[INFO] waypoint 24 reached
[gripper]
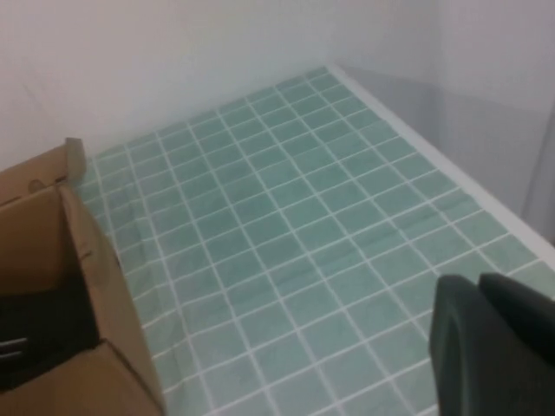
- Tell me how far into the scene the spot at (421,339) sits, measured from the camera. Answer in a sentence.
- The camera is 0.449m from the spot at (421,339).
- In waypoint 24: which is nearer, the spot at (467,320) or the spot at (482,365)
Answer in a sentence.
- The spot at (482,365) is in front.
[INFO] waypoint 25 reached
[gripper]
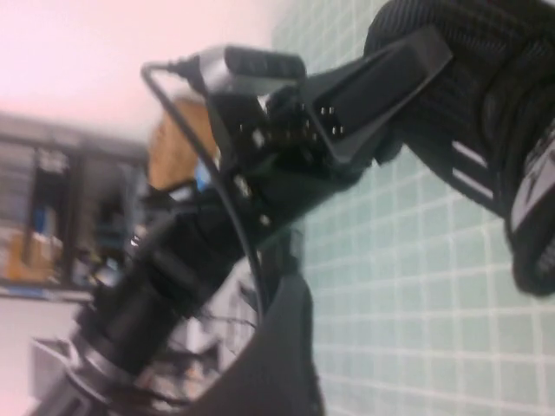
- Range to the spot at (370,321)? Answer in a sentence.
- It's 0.836m away.
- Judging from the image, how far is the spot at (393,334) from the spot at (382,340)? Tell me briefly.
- Somewhere around 0.032m.
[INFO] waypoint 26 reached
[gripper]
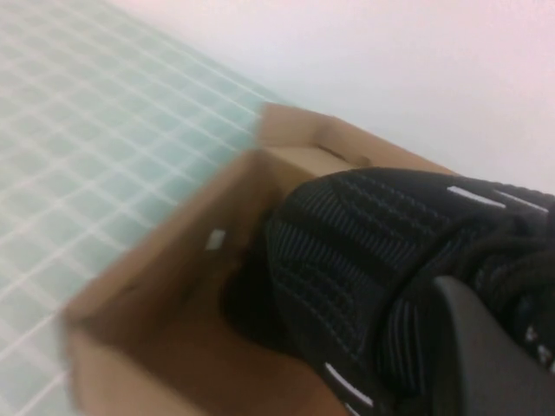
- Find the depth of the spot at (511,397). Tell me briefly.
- Roughly 0.047m.
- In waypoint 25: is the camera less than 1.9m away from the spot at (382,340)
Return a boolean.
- true
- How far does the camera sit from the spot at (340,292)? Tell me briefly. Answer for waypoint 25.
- Around 0.913m.
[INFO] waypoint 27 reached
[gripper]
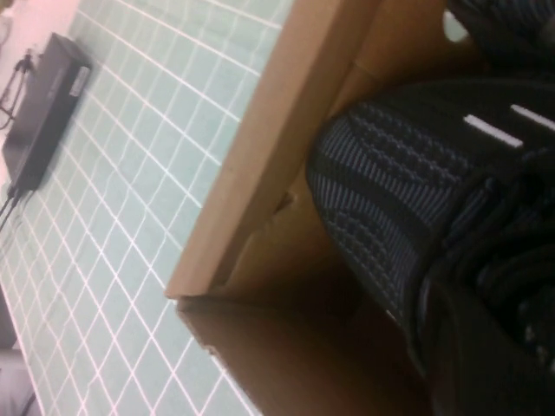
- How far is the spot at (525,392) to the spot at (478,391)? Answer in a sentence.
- The distance is about 0.004m.
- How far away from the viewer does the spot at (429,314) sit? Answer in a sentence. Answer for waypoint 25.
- The camera is 0.727m from the spot at (429,314).
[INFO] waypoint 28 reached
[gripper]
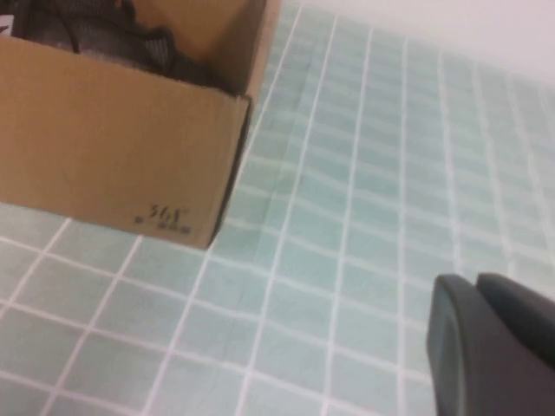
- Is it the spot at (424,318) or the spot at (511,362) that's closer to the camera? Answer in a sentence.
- The spot at (511,362) is closer.
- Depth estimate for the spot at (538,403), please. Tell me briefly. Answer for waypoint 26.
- 0.048m or so.
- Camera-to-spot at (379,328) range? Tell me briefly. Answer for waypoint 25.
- Somewhere near 0.816m.
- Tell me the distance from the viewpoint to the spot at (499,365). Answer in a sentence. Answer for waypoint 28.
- The depth is 0.048m.
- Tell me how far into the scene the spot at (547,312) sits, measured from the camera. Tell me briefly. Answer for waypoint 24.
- Maybe 0.086m.
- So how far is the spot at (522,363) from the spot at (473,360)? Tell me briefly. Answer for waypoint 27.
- Roughly 0.005m.
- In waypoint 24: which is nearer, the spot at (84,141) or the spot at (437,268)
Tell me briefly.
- Going with the spot at (437,268).
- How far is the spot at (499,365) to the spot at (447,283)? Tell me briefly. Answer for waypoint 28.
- Best guess: 0.064m.
